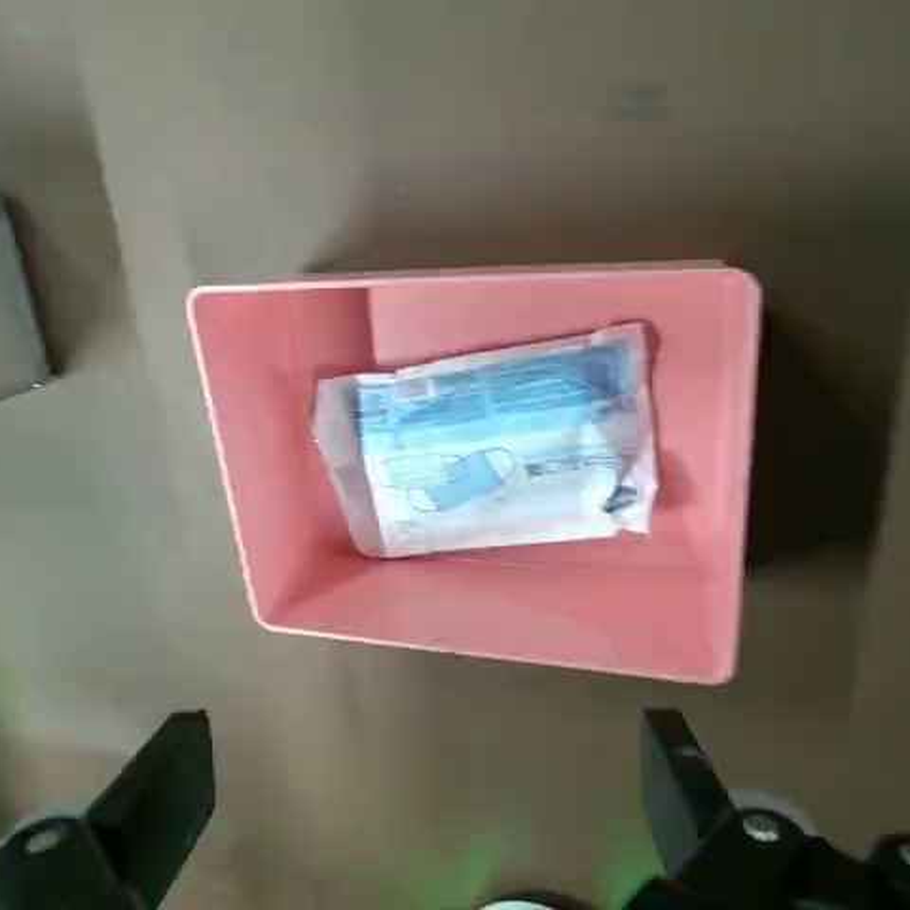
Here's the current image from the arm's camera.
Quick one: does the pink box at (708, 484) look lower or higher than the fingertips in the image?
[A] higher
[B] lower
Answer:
A
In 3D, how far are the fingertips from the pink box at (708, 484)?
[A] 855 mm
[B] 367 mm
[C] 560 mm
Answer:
B
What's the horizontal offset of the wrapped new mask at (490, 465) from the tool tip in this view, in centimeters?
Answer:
1.9 cm right
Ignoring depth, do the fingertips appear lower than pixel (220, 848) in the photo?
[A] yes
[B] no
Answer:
B
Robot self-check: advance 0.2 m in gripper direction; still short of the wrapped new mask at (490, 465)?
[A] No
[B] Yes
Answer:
B
